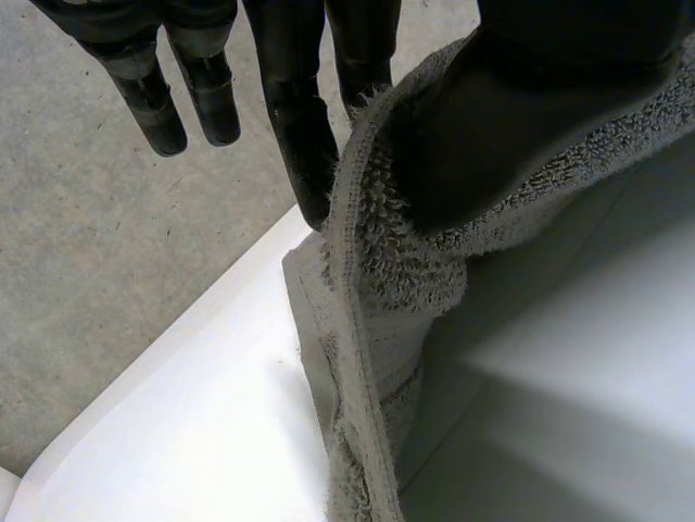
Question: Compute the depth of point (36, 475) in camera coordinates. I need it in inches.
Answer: 20.1 in

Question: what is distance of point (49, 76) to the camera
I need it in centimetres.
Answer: 53.8 cm

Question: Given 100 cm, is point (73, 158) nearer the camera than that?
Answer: yes

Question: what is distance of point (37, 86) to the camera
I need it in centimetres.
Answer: 53.3 cm

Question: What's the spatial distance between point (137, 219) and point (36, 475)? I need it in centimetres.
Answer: 34.1 cm

